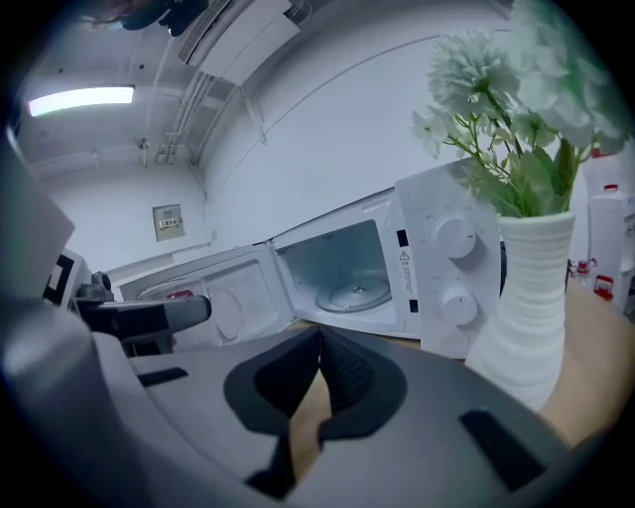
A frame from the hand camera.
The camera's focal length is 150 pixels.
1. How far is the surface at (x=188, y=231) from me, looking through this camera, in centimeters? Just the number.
198
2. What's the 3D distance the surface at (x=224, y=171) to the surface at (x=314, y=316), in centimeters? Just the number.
233
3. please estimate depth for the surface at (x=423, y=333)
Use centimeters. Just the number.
17
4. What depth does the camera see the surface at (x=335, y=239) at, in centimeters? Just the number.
57
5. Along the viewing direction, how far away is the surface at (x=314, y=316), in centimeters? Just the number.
37
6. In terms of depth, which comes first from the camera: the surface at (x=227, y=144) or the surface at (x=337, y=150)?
surface at (x=337, y=150)
